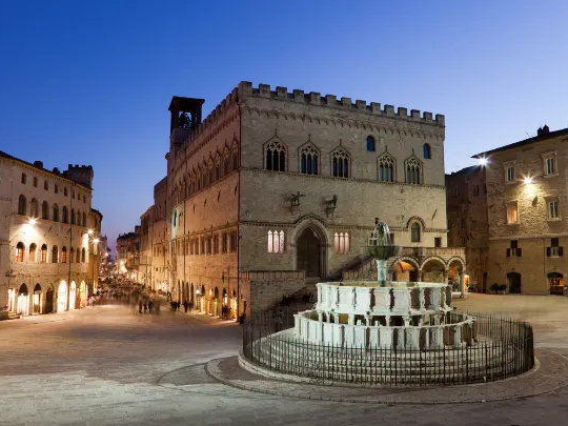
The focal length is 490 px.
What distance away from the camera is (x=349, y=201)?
37687 mm

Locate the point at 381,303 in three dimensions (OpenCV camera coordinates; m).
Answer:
(3.14, 2.92, 15.82)

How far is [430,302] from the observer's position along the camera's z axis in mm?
16149

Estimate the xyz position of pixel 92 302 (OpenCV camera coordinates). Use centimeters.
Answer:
(-2029, 944, 5128)

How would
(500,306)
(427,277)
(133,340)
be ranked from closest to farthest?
(133,340) → (500,306) → (427,277)

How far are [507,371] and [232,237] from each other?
23624mm

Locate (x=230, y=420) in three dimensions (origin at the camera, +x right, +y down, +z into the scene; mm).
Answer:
(-1122, 4370, 10287)

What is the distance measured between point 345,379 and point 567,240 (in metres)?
33.9

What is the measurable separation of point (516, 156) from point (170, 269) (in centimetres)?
3770

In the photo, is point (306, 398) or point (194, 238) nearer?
point (306, 398)

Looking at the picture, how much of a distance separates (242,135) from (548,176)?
26.0 m

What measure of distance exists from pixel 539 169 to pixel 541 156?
1.16 meters

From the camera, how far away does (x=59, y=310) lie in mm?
41330

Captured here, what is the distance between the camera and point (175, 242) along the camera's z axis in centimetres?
5486

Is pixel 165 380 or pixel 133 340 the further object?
pixel 133 340

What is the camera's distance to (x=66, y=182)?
43543 millimetres

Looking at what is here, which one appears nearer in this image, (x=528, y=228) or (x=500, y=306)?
(x=500, y=306)

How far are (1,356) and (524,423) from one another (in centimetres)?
1928

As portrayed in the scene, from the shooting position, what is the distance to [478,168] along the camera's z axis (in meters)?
49.5

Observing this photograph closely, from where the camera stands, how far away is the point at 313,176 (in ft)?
119

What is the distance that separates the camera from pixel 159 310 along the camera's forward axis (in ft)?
133

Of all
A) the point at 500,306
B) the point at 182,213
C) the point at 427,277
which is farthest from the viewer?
the point at 182,213

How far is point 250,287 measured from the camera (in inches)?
1222
